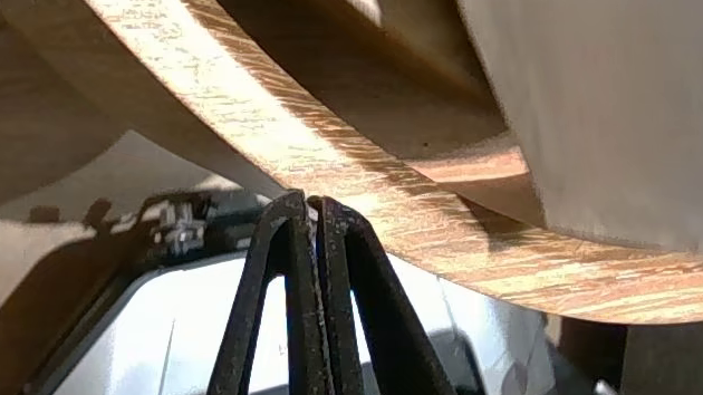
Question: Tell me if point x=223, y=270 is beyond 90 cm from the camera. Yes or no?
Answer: no

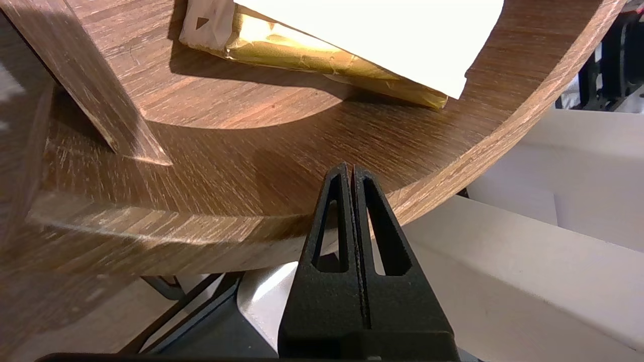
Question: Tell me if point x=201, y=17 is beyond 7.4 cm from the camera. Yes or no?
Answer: yes

